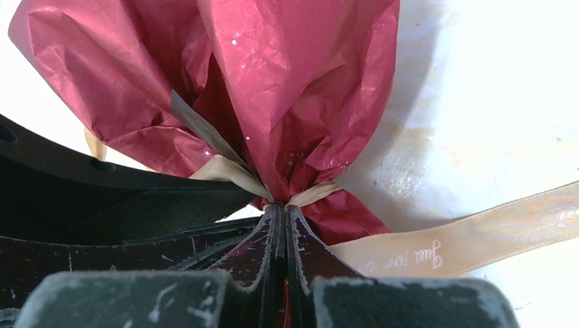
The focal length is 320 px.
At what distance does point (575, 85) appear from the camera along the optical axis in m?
0.151

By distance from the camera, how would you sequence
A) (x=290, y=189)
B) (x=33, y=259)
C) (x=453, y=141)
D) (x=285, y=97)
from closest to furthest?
(x=33, y=259) → (x=285, y=97) → (x=290, y=189) → (x=453, y=141)

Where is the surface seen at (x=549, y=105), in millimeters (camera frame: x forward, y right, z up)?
(155, 131, 30)

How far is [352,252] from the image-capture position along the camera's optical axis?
0.180 m

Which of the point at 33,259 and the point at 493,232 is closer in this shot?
the point at 33,259

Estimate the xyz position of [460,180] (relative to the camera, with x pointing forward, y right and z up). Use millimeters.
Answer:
(173, 95, -9)

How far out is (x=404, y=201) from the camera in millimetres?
187

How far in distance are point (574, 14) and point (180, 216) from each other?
0.214 meters

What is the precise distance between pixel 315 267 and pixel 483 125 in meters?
0.143

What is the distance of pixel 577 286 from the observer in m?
0.147

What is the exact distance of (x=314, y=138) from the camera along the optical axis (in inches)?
5.78

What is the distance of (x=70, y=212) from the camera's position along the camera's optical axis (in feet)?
0.373

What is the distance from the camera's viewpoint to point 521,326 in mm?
157

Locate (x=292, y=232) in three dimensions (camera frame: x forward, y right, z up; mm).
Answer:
(106, 1, -23)

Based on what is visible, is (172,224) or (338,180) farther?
(338,180)

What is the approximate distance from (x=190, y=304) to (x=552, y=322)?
0.195 meters

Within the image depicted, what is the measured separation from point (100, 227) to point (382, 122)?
0.522 feet

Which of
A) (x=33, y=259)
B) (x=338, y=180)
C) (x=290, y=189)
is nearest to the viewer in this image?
(x=33, y=259)

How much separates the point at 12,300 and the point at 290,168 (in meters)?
0.103

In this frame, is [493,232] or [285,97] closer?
[285,97]

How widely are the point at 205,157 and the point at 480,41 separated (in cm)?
16.8

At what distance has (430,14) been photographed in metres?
0.184

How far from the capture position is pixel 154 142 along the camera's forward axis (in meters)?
0.197
